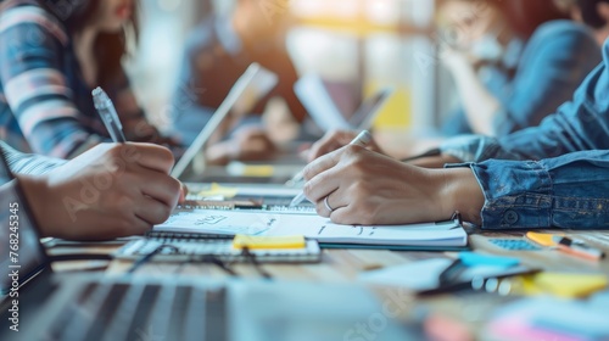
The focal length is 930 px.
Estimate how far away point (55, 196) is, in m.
0.860
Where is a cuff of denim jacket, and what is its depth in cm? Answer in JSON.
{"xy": [514, 194], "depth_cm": 94.4}
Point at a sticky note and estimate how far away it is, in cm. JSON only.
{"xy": [268, 241], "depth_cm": 84.5}
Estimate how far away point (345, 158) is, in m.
0.946
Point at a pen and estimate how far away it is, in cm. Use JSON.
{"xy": [356, 141], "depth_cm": 98.3}
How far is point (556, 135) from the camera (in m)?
1.196
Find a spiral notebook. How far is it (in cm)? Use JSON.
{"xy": [317, 230], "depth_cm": 90.1}
